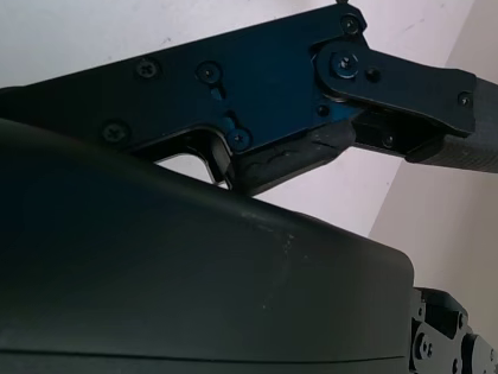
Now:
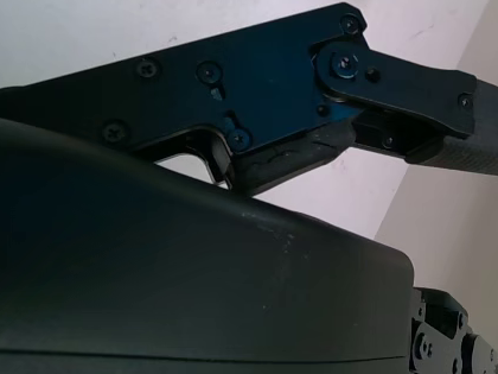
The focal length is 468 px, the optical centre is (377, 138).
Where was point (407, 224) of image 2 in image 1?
[402, 217]
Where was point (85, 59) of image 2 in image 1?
[82, 62]
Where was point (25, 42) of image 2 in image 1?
[22, 46]
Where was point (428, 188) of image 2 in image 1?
[423, 180]
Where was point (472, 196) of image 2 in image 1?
[466, 187]
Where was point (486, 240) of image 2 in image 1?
[481, 230]
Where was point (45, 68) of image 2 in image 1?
[42, 71]
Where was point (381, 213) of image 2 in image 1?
[376, 206]
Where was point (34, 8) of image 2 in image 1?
[30, 13]
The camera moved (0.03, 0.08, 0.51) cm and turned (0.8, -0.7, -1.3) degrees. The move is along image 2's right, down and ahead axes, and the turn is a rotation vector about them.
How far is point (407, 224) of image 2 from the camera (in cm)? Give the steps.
In image 1: (402, 217)
Lens distortion: small
With the camera's turn undone = (402, 217) rotated by (-0.8, 0.7, 1.3) degrees = (406, 224)
Shift in x = 406 − 407 = -1 px, too small to triangulate
Estimated depth ≈ 72.1 cm
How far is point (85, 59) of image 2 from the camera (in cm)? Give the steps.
In image 1: (82, 62)
Lens distortion: small
With the camera's turn undone = (82, 62) rotated by (-0.8, 0.7, 1.3) degrees = (92, 63)
Shift in x = 92 − 85 = 7 px, too small to triangulate
Estimated depth ≈ 23.4 cm
